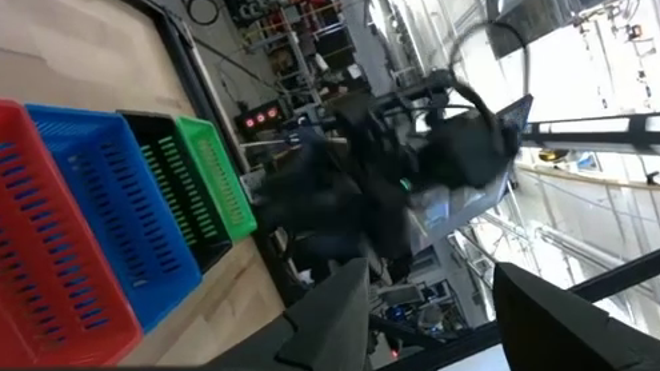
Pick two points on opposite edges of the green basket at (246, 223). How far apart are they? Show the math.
Real size ≈ 17.6 cm
Opposite edges: (192, 118), (248, 234)
Size in pixels = √((248 - 192)² + (234 - 118)²) = 129 px
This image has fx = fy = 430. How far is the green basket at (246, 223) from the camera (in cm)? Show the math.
Depth = focal length · real size / size in pixels = 430 · 17.6 / 129 = 58.7 cm
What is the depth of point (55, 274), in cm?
27.1
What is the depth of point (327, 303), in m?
0.080
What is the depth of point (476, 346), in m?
0.960
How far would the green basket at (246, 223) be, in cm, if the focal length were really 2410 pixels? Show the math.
Depth = focal length · real size / size in pixels = 2410 · 17.6 / 129 = 328.8 cm
